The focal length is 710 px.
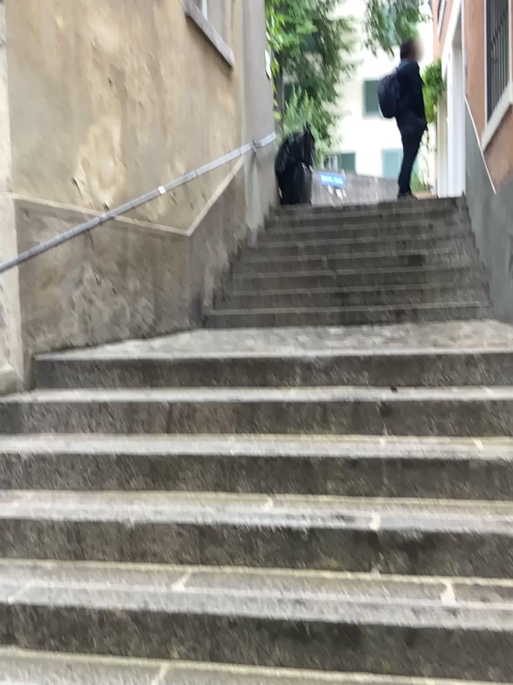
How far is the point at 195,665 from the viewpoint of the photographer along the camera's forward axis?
2043mm

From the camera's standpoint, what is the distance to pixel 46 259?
3.47 metres

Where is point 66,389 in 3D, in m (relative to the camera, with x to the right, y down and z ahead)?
(-0.86, 0.21, 3.23)

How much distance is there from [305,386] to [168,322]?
187cm

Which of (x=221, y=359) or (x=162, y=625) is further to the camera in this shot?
(x=221, y=359)

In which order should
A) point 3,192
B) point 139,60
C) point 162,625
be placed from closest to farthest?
point 162,625 < point 3,192 < point 139,60

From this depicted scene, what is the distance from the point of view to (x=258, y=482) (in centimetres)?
257

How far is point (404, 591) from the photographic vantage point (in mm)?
2091

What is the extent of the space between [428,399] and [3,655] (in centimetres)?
177

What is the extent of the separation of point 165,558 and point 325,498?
58 cm

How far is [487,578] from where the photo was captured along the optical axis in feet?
6.89

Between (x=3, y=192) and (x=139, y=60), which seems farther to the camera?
(x=139, y=60)

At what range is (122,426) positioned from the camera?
9.90 ft

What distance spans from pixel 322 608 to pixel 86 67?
3.24 m

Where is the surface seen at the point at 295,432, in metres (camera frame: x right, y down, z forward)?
(0.15, 0.36, 2.80)

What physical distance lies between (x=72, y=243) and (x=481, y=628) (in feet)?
8.96

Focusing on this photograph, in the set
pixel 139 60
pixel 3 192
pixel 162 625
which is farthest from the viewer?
pixel 139 60

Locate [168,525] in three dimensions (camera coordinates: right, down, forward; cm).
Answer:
(-30, 62, 238)

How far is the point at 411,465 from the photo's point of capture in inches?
99.4

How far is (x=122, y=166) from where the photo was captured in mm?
4424

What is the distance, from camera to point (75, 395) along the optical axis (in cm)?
314

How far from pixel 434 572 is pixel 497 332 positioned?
60.8 inches
